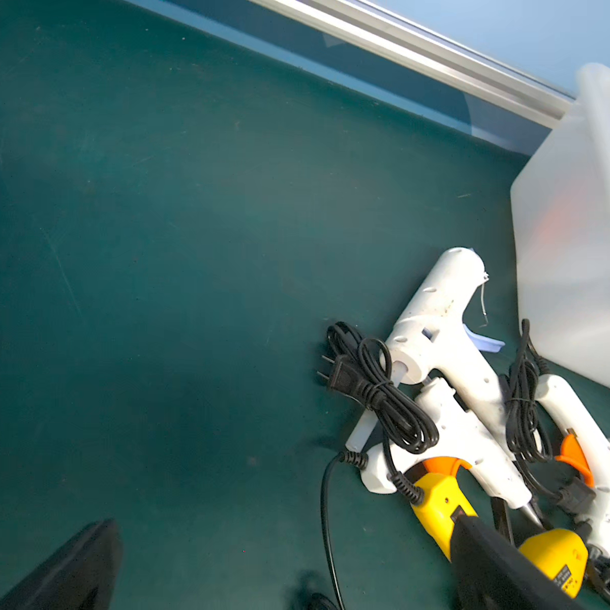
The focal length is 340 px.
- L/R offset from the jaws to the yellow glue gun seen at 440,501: 9.0 cm to the right
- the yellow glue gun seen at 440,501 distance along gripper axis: 7.4 cm
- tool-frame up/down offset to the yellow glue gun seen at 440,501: 9.4 cm down
